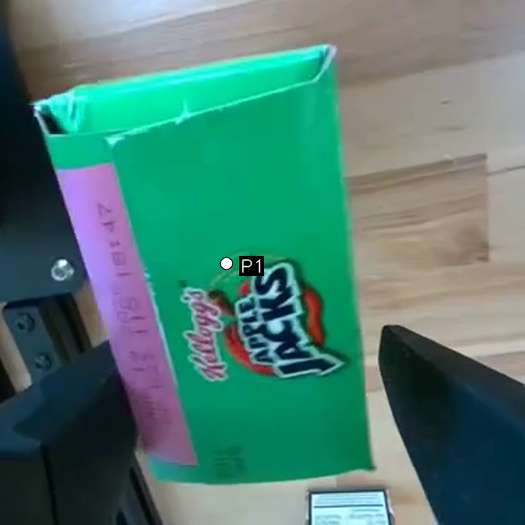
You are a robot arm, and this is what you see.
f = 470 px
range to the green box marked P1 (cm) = 7
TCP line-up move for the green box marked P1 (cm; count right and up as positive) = (-1, 3)
